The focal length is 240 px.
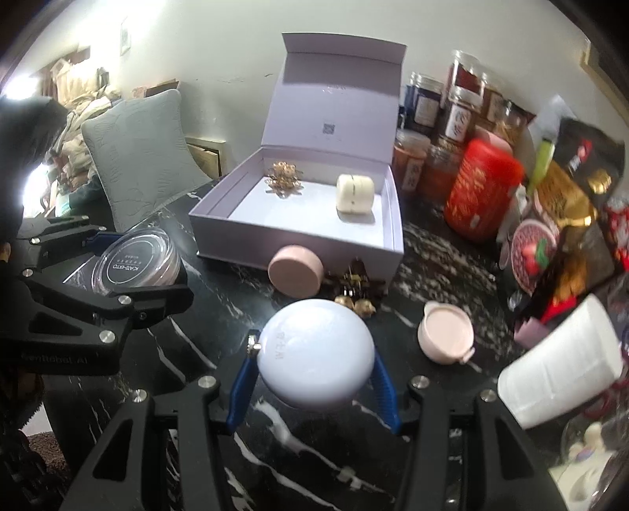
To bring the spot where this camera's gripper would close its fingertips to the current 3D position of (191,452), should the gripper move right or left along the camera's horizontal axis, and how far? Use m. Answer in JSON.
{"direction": "left", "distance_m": 0.033}

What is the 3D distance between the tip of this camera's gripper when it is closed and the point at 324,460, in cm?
10.3

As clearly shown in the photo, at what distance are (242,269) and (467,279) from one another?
28.4cm

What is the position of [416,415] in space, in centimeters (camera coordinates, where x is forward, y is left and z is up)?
(6.2, -3.3, -4.6)

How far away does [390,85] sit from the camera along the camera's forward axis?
0.318 meters

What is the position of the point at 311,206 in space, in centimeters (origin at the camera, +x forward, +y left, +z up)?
(34.7, 0.1, 9.7)

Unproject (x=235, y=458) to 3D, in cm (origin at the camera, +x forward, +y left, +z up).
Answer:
(13.3, 5.7, -13.8)

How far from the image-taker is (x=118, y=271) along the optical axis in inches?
4.46

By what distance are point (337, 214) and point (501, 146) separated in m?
0.330

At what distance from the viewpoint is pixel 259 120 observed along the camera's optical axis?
2.218 ft

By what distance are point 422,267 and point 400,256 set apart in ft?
0.306

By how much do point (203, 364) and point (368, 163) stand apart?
363mm

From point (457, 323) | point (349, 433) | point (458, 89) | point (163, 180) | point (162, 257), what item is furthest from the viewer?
point (163, 180)

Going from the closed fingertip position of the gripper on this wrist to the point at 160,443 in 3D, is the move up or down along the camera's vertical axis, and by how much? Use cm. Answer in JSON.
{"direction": "down", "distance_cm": 2.2}

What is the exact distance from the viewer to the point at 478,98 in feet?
0.808

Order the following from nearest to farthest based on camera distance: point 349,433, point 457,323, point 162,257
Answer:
1. point 162,257
2. point 349,433
3. point 457,323

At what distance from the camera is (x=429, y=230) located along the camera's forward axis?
34.0 centimetres

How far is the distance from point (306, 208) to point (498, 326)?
30.6 cm

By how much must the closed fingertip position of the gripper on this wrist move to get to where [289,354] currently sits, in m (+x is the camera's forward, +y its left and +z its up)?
(-0.040, 0.010, 0.005)

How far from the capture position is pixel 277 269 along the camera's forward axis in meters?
0.217

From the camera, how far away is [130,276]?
11.2cm

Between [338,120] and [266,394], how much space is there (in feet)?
1.312

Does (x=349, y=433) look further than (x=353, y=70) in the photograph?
No

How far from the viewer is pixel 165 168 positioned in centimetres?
73.5

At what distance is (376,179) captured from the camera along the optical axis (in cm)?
37.5

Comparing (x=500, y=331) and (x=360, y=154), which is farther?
(x=360, y=154)

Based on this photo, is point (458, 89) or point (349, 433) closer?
point (349, 433)
